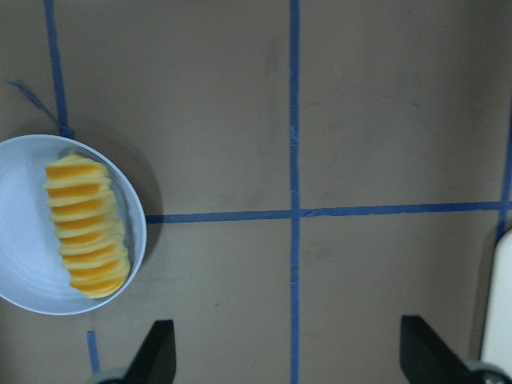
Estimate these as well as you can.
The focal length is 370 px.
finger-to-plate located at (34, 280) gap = 38 cm
